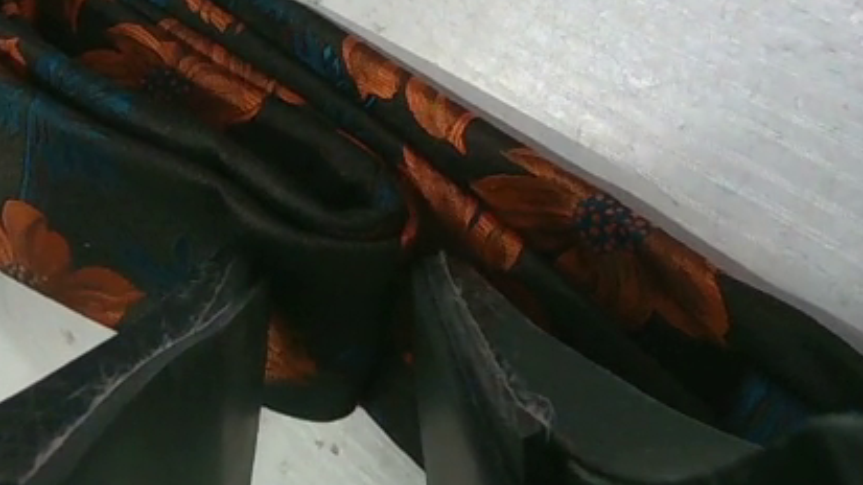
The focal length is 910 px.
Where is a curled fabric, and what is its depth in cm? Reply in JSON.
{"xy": [178, 128], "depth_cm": 14.5}
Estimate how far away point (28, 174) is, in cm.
15.3
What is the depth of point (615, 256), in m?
0.13
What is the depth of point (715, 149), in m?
0.12
